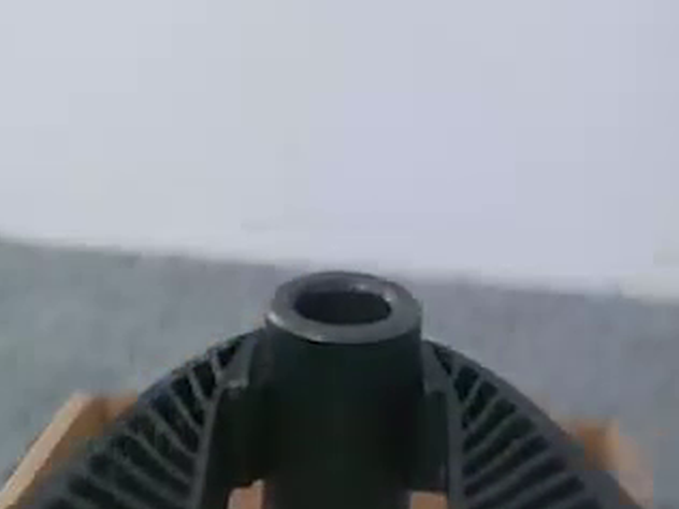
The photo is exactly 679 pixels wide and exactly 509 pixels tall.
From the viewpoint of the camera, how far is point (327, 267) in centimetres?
43.1

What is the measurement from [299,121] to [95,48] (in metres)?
0.09

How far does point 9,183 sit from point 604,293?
27.1 cm

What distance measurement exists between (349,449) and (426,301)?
28.4cm

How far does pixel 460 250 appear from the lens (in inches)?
16.29

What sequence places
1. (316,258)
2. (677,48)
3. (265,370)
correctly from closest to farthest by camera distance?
(265,370)
(677,48)
(316,258)

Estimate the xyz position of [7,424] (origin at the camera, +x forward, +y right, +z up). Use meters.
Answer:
(0.339, -0.110, -0.056)

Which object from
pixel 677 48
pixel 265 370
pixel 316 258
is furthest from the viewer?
pixel 316 258

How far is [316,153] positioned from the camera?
409mm

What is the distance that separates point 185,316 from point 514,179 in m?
0.14

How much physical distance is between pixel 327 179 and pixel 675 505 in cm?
19.5

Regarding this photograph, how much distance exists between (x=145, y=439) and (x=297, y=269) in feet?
1.06

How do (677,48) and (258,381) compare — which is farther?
(677,48)

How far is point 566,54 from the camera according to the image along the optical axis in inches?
14.34

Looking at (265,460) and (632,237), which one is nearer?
(265,460)

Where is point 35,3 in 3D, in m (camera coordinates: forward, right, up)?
(0.408, -0.128, 0.106)

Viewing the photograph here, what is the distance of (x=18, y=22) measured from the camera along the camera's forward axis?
41.4 centimetres

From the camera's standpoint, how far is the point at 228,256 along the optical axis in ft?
1.44

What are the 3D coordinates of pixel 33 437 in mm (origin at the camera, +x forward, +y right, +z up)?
(332, -100, -59)

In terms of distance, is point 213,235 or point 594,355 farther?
point 213,235

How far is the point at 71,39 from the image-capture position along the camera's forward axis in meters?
0.41

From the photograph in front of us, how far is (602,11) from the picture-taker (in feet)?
1.16

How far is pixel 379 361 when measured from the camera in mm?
112
